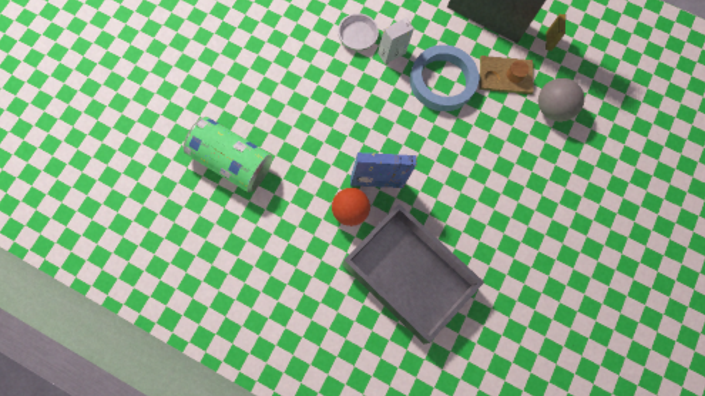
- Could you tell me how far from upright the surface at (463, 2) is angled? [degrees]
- 0 degrees.
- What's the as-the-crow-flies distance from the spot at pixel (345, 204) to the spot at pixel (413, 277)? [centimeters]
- 14.8 cm.
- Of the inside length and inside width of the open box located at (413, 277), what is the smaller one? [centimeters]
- 10.3 cm.
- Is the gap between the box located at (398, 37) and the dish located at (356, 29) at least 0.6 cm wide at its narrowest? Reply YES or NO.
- YES.
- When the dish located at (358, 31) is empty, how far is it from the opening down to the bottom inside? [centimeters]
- 1.3 cm.
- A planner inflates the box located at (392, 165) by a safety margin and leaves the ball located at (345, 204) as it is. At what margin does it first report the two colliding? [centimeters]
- 1.3 cm.
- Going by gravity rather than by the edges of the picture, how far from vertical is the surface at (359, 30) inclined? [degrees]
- 89 degrees.
